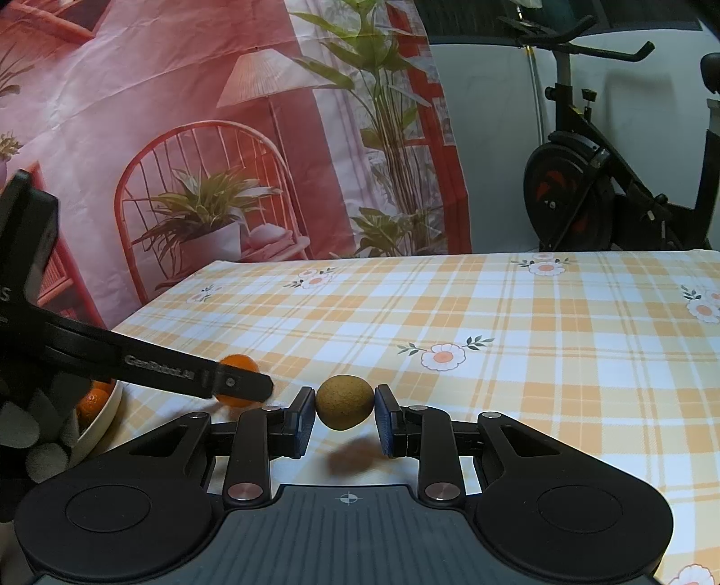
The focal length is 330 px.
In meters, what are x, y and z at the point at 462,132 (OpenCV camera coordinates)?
(0.466, -0.721, 1.134)

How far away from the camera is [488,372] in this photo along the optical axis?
194mm

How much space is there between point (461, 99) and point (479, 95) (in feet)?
0.305

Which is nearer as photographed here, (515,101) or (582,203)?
(582,203)

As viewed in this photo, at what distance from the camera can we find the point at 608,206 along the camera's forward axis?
2.572 ft

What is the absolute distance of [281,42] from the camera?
0.571 m

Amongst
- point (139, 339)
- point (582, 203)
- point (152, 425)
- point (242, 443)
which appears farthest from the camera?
point (582, 203)

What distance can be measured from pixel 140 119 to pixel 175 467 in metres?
0.753

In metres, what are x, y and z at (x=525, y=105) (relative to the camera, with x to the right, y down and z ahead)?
(0.791, -0.917, 1.102)

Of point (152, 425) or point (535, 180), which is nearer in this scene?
point (152, 425)

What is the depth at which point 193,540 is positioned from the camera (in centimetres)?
4.1

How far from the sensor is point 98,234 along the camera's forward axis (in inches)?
22.31

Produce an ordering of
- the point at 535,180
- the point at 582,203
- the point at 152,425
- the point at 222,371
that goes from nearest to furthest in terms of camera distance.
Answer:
the point at 222,371
the point at 152,425
the point at 582,203
the point at 535,180

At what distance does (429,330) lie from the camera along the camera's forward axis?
0.836ft

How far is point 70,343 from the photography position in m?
0.099

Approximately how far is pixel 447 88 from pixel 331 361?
50.56 inches

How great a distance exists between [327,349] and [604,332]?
0.216m

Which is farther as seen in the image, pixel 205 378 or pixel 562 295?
pixel 562 295

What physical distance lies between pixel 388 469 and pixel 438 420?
82mm

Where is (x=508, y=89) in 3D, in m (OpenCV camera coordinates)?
(0.700, -0.964, 1.068)

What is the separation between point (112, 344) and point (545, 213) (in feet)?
4.519

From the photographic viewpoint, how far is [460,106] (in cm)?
108.8

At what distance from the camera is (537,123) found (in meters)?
1.136
